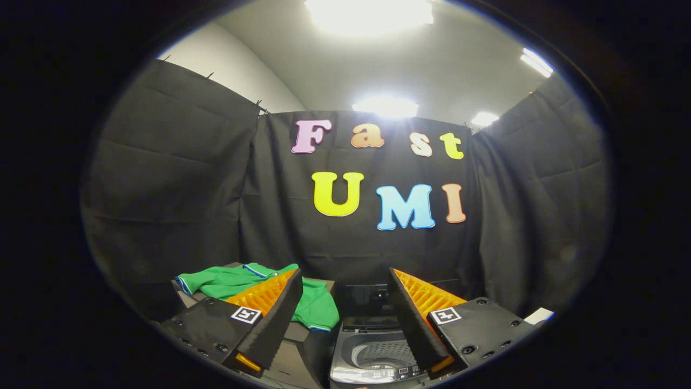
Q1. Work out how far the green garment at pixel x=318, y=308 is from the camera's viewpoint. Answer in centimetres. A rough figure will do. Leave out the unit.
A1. 31

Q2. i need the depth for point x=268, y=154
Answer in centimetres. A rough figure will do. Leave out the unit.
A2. 109

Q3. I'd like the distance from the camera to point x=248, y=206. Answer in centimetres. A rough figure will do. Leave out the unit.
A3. 99

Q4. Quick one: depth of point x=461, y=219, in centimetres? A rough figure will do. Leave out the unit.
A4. 101

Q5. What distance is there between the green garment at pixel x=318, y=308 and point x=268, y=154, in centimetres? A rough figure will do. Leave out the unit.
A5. 113

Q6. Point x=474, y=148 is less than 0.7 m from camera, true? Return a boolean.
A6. False

